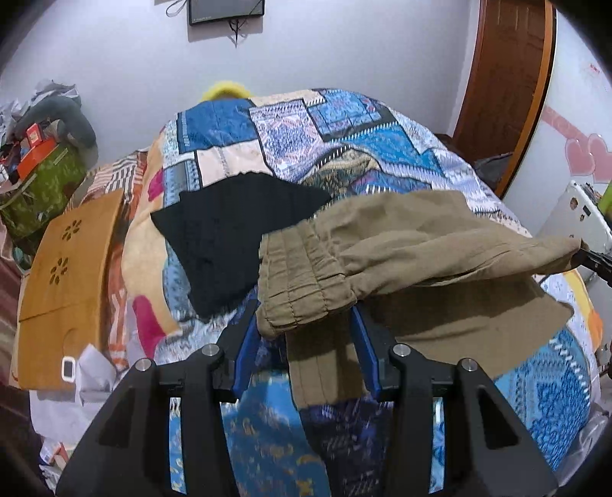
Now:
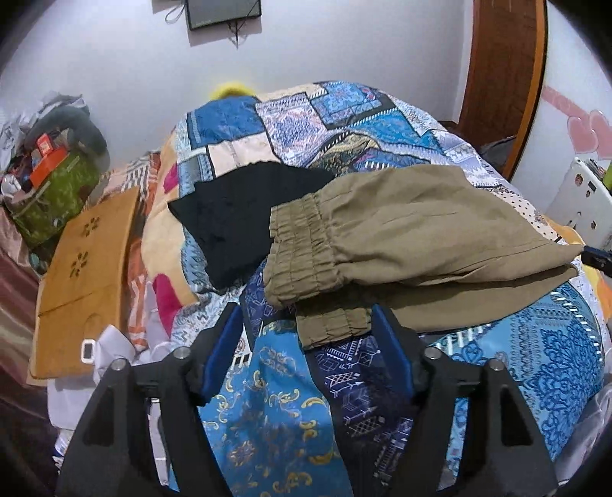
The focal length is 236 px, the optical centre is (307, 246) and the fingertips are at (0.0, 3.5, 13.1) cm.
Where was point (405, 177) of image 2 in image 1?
[407, 204]
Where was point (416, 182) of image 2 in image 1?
[418, 209]
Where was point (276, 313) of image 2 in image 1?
[267, 360]
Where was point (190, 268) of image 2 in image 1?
[172, 292]
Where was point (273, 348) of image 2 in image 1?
[264, 402]
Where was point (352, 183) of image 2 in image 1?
[352, 205]
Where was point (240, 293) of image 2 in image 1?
[228, 321]
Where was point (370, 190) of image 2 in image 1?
[371, 214]
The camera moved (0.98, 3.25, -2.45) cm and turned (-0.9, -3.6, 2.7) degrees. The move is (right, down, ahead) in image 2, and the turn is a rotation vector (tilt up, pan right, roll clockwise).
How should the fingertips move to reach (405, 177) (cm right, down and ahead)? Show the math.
Match in image 1: (407, 204)
Lens distortion: too large to triangulate
Estimated depth ≈ 25.2 cm
Right of the camera ≈ 11.5 cm
Down from the camera ≈ -8.1 cm
Offset = (right, down, depth) - fingertips = (11.5, -8.1, 25.2) - (0.0, 3.5, 13.1) = (11.5, -11.6, 12.1) cm
Between the fingers? no
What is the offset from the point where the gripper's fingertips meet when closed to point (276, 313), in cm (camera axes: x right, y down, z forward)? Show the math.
Match in image 1: (267, 360)
Lens distortion: too large to triangulate
Estimated depth ≈ 19.8 cm
Right of the camera ≈ -2.7 cm
Down from the camera ≈ 5.8 cm
Offset = (right, down, depth) - fingertips = (-2.7, 5.8, 19.8) - (0.0, 3.5, 13.1) = (-2.7, 2.3, 6.7) cm
Between the fingers? no
